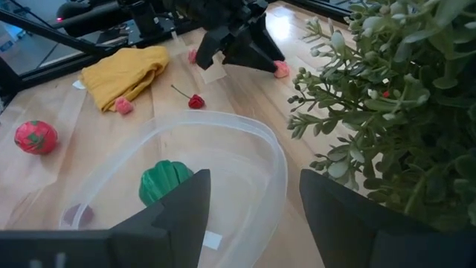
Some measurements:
From the tips of the fingers, how far is it to the tupperware @ (253, 149)?
Answer: My estimate: 167 mm.
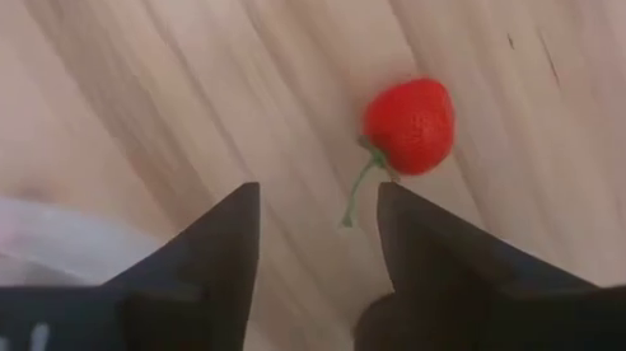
From the tips of the fingers, how far is it to the red strawberry @ (410, 127)?
Answer: My estimate: 72 mm.
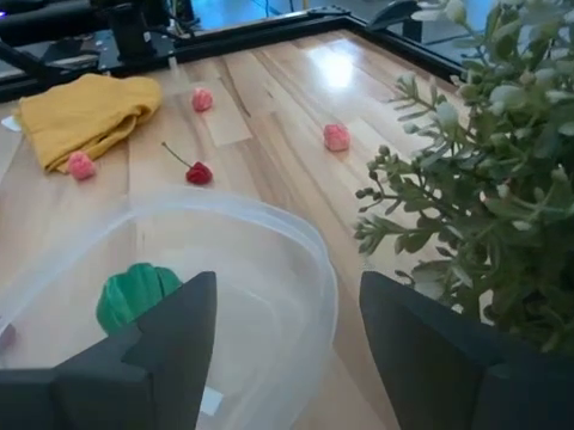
From the tips of the fingers, how far is it to the tupperware @ (286, 287)?
Answer: My estimate: 152 mm.
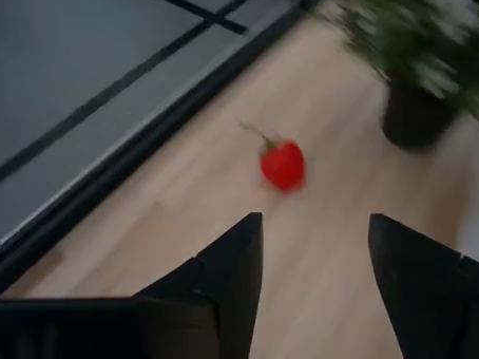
From the tips of the fingers, how far is it to the bushy green potted plant @ (441, 52)?
Answer: My estimate: 168 mm.
